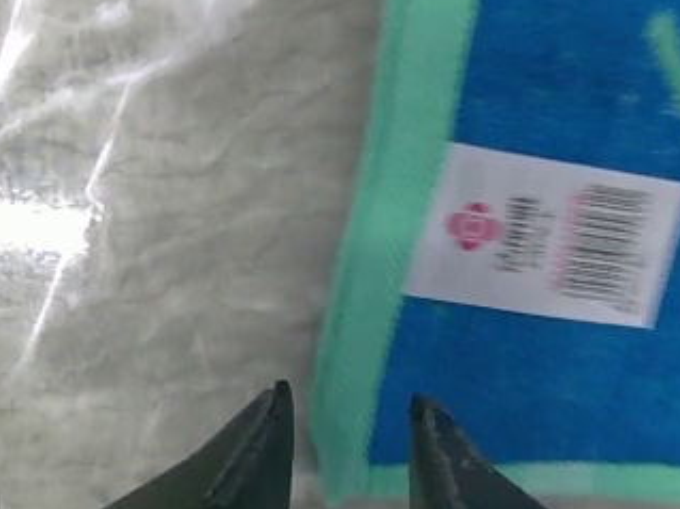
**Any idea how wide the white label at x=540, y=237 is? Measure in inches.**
1.2 inches.

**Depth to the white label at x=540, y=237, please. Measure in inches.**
6.3 inches.

